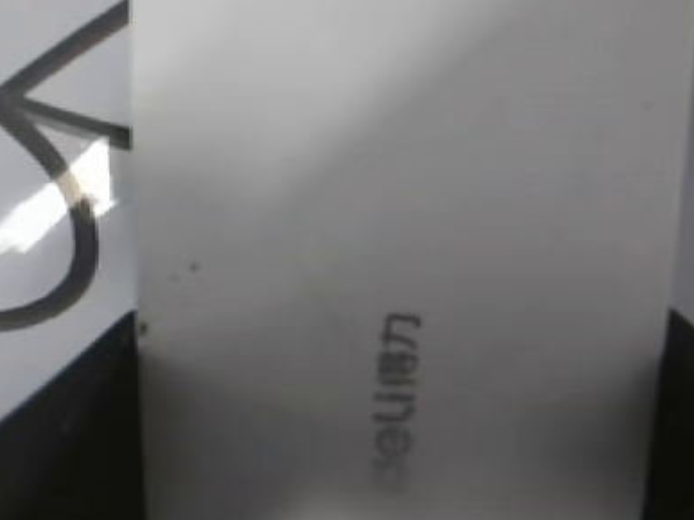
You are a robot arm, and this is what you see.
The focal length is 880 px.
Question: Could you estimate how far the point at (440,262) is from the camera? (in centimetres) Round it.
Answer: 10 centimetres

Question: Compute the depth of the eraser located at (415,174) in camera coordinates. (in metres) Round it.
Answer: 0.10 metres

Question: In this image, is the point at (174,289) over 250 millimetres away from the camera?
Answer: no

